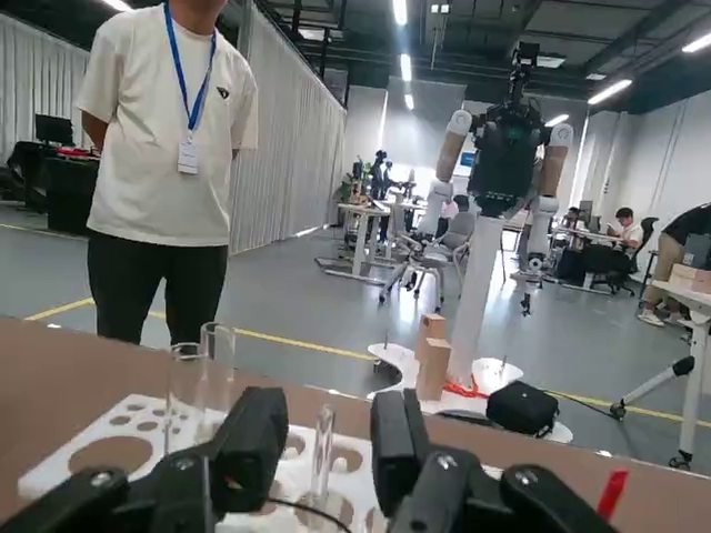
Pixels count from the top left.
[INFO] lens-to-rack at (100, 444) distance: 0.33 m
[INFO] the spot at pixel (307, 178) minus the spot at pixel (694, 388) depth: 5.09 m
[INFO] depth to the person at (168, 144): 1.16 m
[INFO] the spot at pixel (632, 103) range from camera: 6.66 m
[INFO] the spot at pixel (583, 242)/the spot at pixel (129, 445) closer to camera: the spot at pixel (129, 445)
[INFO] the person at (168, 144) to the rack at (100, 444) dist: 1.02 m
